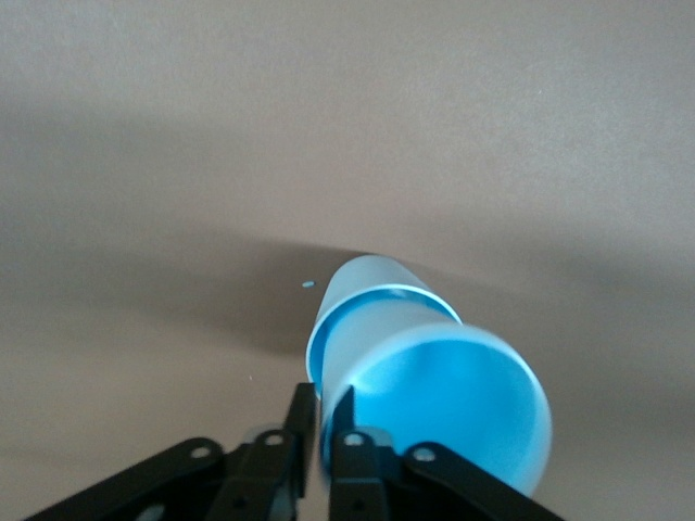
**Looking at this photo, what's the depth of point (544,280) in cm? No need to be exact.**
27 centimetres

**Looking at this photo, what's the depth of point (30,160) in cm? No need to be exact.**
24 centimetres

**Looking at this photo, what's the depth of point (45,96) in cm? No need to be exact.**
23 centimetres

